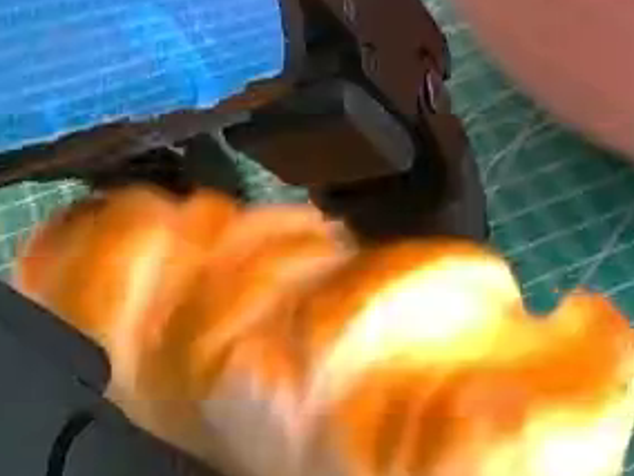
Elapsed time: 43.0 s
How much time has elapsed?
The elapsed time is 43.0 seconds.

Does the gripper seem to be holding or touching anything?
Possibly the golden-orange item, but it's unclear

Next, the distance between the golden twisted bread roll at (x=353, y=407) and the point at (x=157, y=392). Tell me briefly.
2.8 centimeters or so.

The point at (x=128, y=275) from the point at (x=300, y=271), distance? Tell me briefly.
~2.4 centimeters

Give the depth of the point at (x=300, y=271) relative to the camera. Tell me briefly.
It's roughly 12.6 centimeters from the lens.

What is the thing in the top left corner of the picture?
A bright blue panel with a dark edge

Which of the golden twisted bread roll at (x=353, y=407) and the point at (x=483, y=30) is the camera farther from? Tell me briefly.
The farther one is the point at (x=483, y=30).

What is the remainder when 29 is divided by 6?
5

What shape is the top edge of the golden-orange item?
Its top edge is bumpy and wavy, with several rounded humps.

